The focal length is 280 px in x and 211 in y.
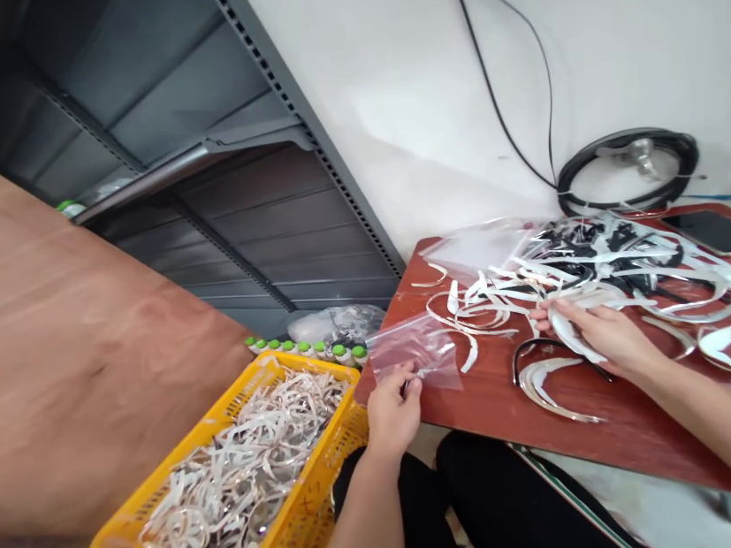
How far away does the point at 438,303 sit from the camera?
56.6 centimetres

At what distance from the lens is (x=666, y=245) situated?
490 millimetres

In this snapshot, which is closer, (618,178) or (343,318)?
(618,178)

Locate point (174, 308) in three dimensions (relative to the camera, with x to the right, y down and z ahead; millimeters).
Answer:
(-672, 160, 973)

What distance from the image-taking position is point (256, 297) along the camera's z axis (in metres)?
1.415

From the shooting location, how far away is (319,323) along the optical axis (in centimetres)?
119.7

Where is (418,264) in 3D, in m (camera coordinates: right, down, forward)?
(0.135, -0.035, 0.723)

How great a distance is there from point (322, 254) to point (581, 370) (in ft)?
2.727

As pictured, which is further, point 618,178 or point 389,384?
point 618,178

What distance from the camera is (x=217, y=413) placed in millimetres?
877

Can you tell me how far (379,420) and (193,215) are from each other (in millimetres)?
1116

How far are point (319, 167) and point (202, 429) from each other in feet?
3.361

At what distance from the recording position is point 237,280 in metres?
1.305

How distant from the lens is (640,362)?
0.308 m

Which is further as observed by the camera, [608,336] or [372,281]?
[372,281]

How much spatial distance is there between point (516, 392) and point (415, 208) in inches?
23.34

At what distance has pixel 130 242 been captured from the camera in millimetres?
1719

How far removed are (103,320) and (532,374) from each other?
43.15 inches

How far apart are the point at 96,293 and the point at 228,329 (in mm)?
496

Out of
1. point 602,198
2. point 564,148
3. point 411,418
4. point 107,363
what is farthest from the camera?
point 107,363

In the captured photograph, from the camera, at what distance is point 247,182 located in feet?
2.601

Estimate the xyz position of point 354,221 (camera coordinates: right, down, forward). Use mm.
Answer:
(-33, -208, 818)

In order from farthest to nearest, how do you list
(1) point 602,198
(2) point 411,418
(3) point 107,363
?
(3) point 107,363 → (1) point 602,198 → (2) point 411,418
